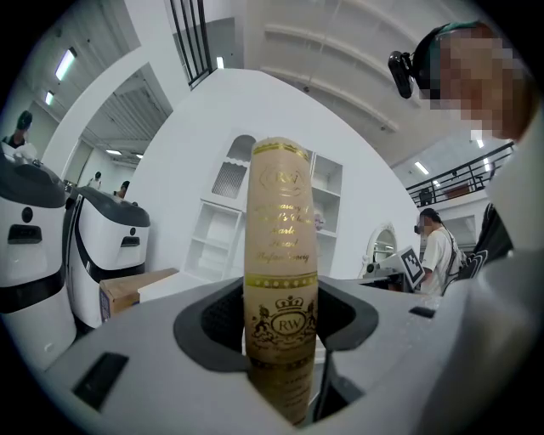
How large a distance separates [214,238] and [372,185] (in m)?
1.796

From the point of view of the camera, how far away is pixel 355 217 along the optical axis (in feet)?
3.918

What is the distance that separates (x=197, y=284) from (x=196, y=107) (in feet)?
6.483

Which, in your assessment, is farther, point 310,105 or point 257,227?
point 310,105

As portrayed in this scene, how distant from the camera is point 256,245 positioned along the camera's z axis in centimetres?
8.0

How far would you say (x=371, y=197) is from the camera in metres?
1.269

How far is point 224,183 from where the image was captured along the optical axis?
82.3cm

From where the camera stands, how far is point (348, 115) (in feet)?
10.070

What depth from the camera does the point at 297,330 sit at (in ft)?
0.219

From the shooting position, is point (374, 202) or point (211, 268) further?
point (374, 202)

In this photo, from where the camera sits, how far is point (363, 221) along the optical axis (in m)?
1.200

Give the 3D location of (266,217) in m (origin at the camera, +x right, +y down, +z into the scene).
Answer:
(-0.005, 0.001, 0.082)

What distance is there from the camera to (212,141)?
1.143m

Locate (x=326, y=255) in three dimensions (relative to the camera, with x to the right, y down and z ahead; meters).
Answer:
(0.402, 0.296, 0.908)

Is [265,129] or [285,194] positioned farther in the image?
[265,129]

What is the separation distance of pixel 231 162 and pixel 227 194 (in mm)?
243

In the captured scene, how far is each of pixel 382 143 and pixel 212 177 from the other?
5206 mm

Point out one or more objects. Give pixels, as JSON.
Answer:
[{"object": "person", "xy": [439, 255]}]
